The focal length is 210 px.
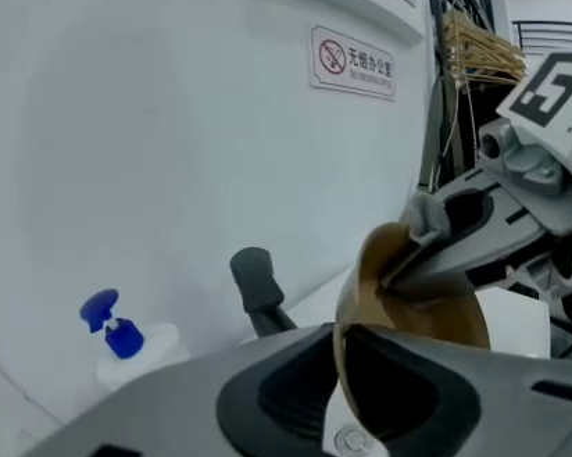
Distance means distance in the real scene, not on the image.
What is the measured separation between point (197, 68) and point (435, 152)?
0.575m

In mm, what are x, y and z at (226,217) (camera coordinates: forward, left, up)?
(299, 83, 15)

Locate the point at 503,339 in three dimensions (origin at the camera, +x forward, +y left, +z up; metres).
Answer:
(0.202, -0.340, -0.192)

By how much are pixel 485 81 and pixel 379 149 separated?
97.1 centimetres

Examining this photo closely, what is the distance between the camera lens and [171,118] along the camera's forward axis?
9.11 inches

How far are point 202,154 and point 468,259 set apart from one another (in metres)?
0.292

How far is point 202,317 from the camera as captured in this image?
12.08 inches

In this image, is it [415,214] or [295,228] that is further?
[295,228]

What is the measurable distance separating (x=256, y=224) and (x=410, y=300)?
244 mm

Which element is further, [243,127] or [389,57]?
[389,57]

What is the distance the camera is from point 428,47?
0.370 metres

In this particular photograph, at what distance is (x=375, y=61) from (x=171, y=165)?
0.440m

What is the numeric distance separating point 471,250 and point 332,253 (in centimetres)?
34.1

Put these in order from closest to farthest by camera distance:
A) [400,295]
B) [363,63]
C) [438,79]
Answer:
[400,295]
[363,63]
[438,79]

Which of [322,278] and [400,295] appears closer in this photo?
[400,295]

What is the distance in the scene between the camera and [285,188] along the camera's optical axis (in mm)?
334

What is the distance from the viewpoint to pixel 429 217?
10.6 centimetres

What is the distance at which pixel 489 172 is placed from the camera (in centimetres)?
9.7

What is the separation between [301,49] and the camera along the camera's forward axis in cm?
27.7

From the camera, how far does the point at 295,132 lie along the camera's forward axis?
31.7 centimetres

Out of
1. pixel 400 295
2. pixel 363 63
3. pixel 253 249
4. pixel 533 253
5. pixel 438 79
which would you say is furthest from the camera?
pixel 438 79

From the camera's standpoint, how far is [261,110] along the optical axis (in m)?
0.282

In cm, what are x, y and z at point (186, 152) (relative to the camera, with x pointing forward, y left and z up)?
(25.1, 12.5, 9.2)
